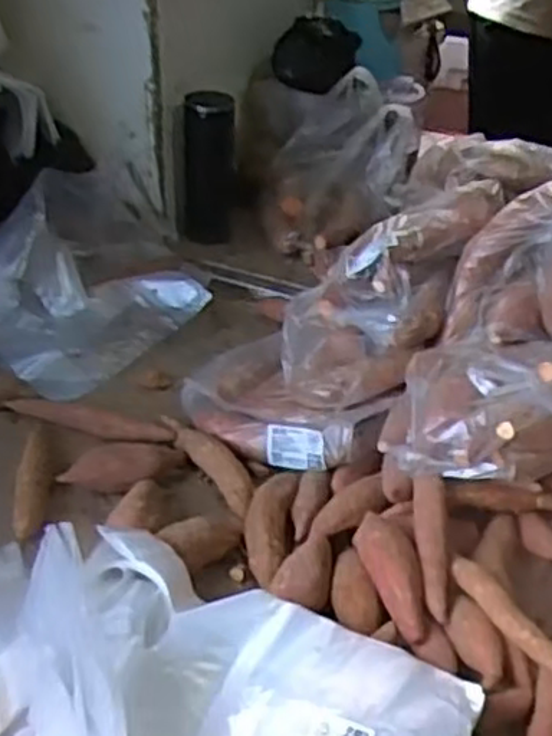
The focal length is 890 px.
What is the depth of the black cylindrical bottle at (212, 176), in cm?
117.1
